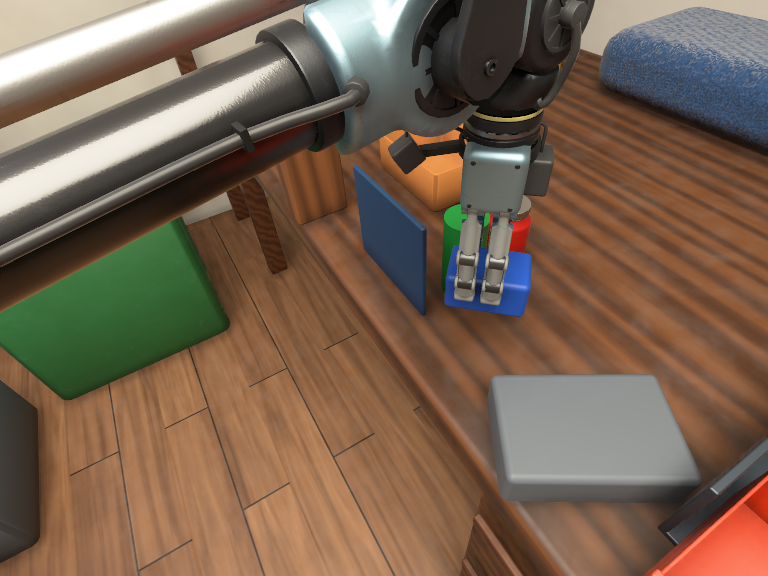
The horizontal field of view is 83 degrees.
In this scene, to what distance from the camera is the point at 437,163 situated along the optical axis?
0.908 metres

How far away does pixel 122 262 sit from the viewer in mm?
1284

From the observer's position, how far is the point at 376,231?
652 millimetres

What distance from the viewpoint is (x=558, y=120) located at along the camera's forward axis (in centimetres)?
101.1

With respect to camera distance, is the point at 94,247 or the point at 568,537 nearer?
the point at 94,247

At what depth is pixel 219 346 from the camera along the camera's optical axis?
1.608 meters

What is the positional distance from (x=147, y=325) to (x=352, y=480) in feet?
2.771

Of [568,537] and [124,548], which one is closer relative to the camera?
[568,537]

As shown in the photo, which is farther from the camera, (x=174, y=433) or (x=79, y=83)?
(x=174, y=433)

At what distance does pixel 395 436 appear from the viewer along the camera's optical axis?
52.20 inches

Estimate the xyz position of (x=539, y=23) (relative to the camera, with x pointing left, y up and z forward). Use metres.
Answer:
(-0.098, 0.167, 0.276)

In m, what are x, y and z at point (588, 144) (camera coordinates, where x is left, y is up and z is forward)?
(-0.434, 0.305, 0.930)

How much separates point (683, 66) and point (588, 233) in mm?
488

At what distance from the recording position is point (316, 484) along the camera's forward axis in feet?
4.077

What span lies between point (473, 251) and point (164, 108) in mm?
294

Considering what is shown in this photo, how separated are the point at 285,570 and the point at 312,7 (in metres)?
1.248

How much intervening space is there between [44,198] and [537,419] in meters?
0.437

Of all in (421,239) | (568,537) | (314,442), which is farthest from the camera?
(314,442)

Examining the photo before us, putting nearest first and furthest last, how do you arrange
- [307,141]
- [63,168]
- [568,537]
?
[63,168] < [307,141] < [568,537]

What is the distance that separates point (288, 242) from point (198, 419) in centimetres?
87.8

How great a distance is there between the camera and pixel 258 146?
0.215 meters

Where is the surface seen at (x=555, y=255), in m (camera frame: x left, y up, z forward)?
(-0.275, 0.052, 0.702)

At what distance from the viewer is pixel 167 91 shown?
0.652 feet
